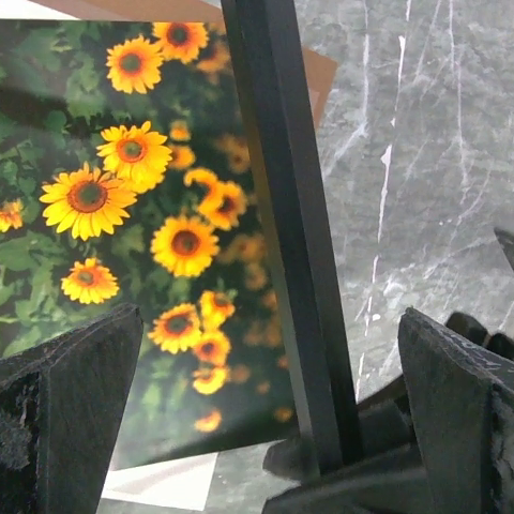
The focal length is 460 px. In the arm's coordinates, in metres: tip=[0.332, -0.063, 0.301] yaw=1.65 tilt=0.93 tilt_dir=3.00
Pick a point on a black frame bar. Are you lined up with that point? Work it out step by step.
Black frame bar: pixel (260, 20)
Spot straight below the gripper: (195, 283)
Error right in the image ≈ -0.002 m
Error up in the image ≈ 0.099 m
Image right, in the arm's axes = (cos(yaw), sin(yaw)) = (cos(1.65), sin(1.65)) = (-0.079, 0.997)
Image up, in the arm's axes = (-sin(yaw), cos(yaw)) = (-0.997, -0.079)
Move = error right × image right + error up × image up = -0.002 × (-0.079, 0.997) + 0.099 × (-0.997, -0.079) = (-0.099, -0.010) m
New position = tip + move = (0.332, -0.063) + (-0.099, -0.010) = (0.233, -0.073) m
Distance to move = √((-0.099)² + (-0.010)²) = 0.100 m
Lined up (within 0.02 m)? 0.100 ≥ 0.02, so no
